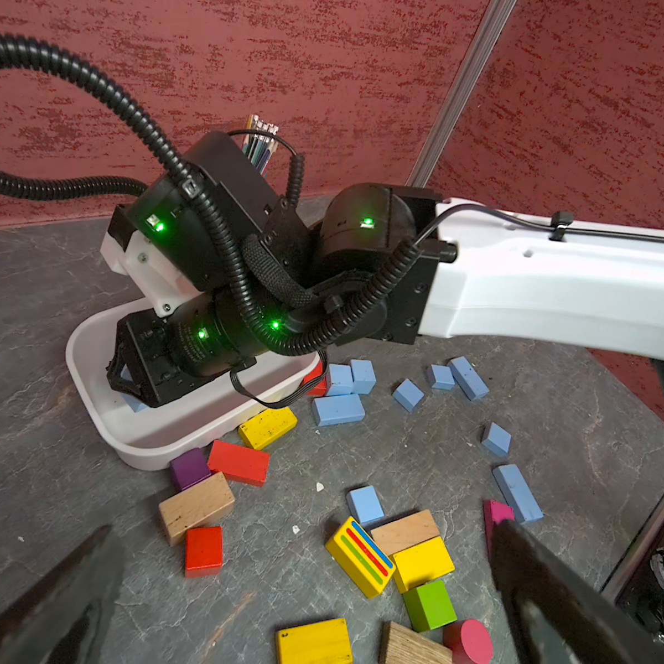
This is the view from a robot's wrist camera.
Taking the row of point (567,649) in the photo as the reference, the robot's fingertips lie above it.
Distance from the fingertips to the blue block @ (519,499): 18 inches.
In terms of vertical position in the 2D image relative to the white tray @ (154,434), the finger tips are further down.
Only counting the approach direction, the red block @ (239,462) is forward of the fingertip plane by 9 inches.
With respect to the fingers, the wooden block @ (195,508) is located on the left.
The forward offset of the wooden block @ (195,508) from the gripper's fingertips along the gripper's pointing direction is 6 inches.
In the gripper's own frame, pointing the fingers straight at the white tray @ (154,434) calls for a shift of 6 inches to the left and 7 inches down.
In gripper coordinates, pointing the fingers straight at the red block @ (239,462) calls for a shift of 3 inches to the left and 8 inches down.
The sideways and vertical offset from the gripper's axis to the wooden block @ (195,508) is 4 inches to the left and 8 inches down.
